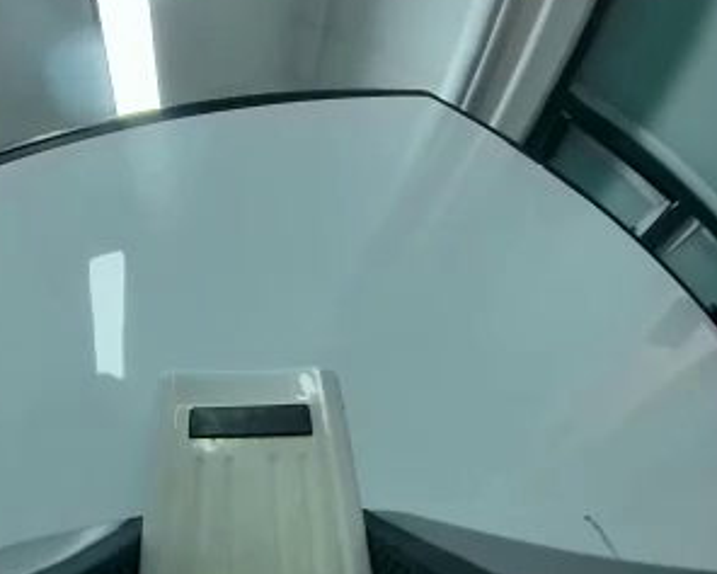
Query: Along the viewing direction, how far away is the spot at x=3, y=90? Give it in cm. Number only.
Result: 90.5
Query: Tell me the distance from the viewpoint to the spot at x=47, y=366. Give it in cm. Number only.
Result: 9.5
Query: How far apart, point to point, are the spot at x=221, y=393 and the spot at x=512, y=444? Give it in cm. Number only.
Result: 13.1
